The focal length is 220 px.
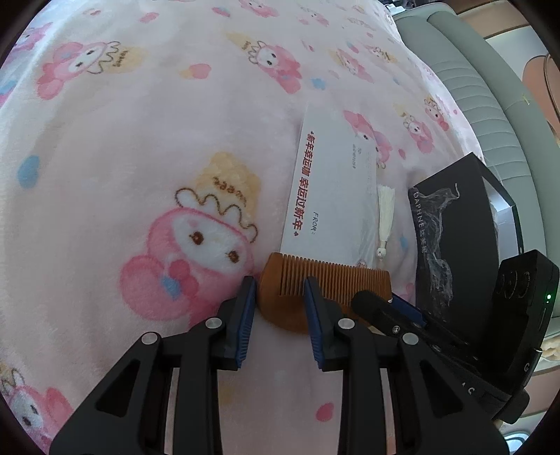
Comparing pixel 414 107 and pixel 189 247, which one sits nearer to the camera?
pixel 189 247

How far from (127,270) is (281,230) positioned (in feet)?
0.291

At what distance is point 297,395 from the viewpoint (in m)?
0.108

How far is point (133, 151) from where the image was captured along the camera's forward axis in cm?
8.8

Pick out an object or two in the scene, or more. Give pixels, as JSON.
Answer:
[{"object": "wooden comb", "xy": [325, 283]}]

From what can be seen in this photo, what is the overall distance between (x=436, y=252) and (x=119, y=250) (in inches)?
11.08

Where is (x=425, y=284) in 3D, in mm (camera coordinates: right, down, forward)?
(174, 67, 205)

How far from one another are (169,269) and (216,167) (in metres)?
0.061

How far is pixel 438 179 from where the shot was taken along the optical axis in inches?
7.97

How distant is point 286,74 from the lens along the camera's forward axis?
0.599ft

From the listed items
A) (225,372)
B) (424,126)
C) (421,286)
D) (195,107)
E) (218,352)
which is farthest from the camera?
(424,126)

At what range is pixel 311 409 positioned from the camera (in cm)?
10.8

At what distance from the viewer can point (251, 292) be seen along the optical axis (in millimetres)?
102

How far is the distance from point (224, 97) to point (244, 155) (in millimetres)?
52

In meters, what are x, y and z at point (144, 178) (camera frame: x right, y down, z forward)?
(-0.067, -0.024, 0.090)

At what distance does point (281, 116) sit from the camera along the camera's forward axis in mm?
159

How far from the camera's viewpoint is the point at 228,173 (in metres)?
0.118

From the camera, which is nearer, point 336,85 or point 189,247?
point 189,247
